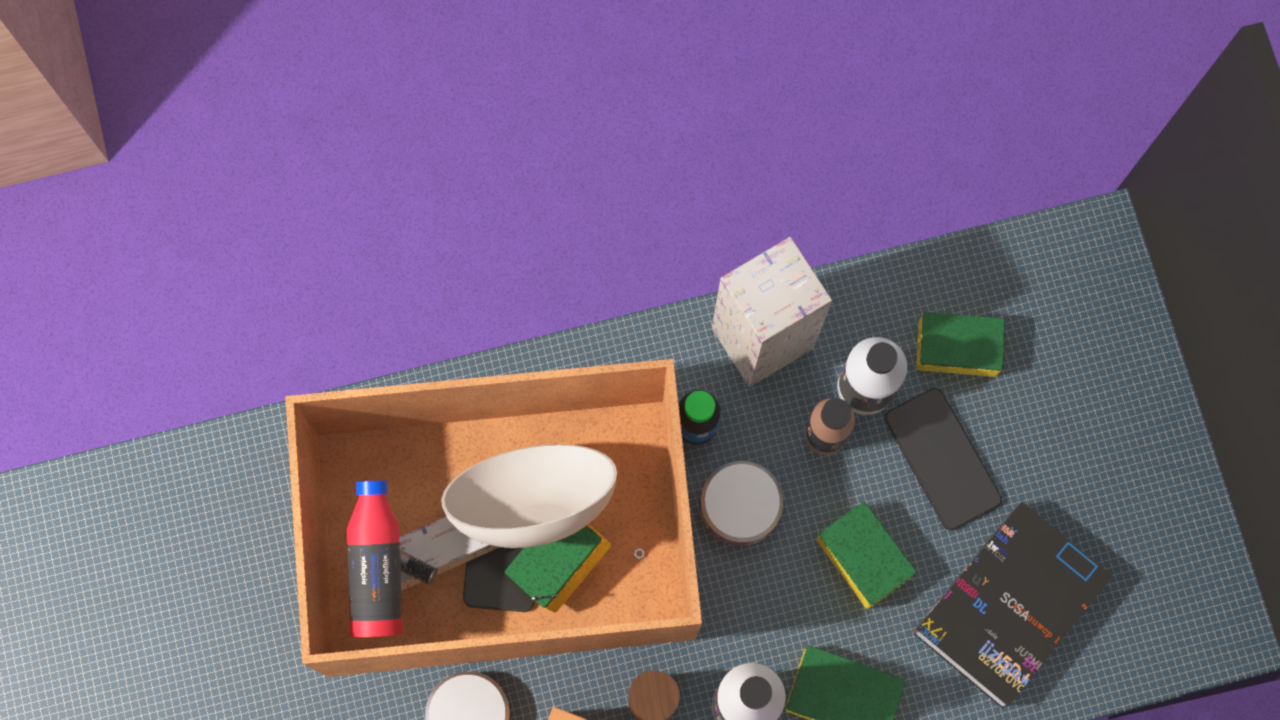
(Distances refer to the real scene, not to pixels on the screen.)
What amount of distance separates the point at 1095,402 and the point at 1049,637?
0.862ft

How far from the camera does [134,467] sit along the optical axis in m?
2.149

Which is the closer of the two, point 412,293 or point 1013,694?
point 1013,694

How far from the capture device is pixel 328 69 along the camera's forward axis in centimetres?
309.7

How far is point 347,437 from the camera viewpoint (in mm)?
2155

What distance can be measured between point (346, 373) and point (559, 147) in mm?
465

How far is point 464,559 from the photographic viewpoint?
6.861 feet

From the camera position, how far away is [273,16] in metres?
3.115

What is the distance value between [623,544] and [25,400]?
1.225 meters

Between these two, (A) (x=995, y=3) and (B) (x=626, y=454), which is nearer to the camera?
(B) (x=626, y=454)

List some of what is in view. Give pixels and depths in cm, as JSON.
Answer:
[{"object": "can", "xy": [741, 503], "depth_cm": 211.1}]

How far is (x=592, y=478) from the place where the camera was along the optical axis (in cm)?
207.0

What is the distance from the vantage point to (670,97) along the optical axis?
3092mm

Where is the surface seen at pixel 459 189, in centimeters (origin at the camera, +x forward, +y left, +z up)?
(305.6, 27.0, 25.5)

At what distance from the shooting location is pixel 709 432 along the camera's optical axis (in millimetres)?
2109

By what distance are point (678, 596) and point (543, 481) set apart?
18.6 cm

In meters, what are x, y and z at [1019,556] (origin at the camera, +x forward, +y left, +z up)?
(2.103, -0.390, -0.202)

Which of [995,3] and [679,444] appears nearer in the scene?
[679,444]
